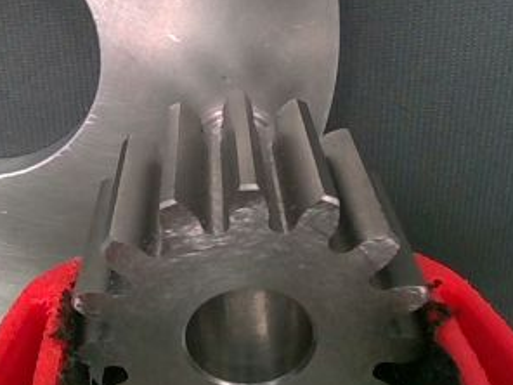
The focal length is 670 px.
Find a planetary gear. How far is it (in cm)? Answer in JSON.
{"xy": [252, 285], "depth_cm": 7.6}
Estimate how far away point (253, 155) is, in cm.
7.9
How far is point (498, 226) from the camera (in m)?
0.143
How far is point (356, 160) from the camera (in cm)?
8.7
